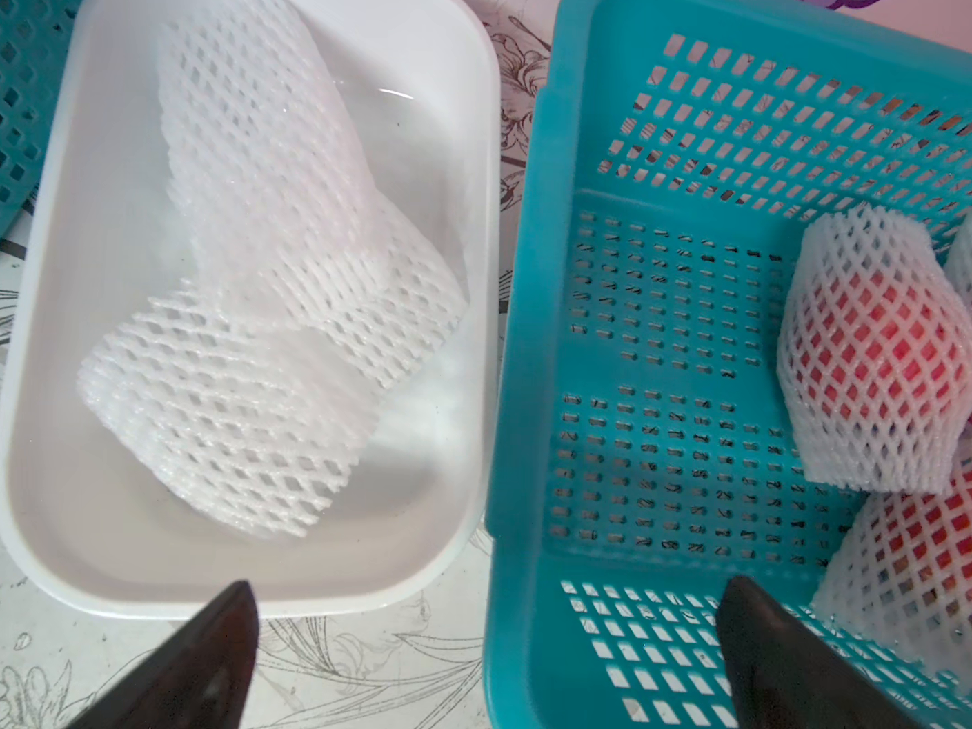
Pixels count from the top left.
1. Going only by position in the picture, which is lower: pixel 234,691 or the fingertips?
pixel 234,691
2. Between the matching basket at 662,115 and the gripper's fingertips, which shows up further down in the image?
the gripper's fingertips
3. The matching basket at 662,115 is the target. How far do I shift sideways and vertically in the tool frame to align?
8.1 cm right, 7.9 cm up
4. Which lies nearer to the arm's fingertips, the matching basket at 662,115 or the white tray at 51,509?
the white tray
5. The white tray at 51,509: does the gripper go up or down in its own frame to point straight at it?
down
